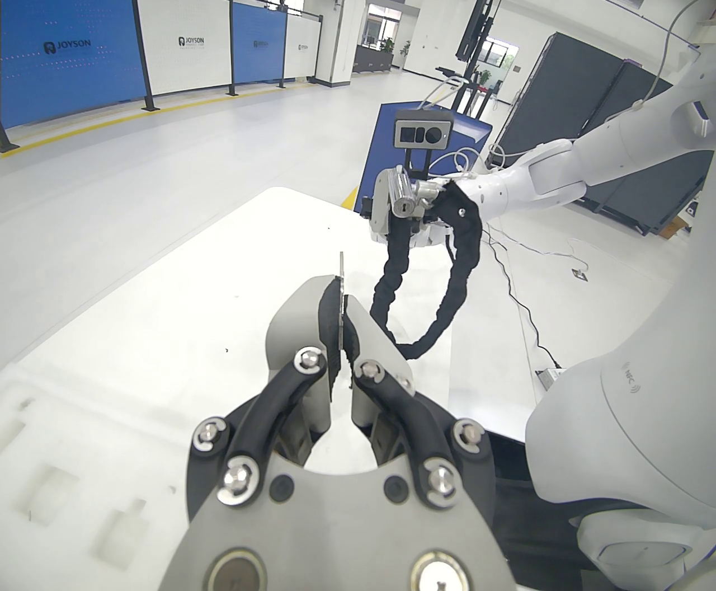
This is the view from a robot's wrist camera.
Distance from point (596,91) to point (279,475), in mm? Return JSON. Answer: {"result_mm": 4272}
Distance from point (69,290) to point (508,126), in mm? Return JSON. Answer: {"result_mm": 4354}
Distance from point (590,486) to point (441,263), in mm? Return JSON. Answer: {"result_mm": 535}
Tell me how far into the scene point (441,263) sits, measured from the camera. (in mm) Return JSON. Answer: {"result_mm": 718}
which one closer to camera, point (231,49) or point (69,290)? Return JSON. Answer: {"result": "point (69,290)"}
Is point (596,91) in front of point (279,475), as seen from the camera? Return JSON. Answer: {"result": false}
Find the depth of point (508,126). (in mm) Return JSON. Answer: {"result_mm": 3135}
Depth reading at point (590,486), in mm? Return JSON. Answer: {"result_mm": 289}
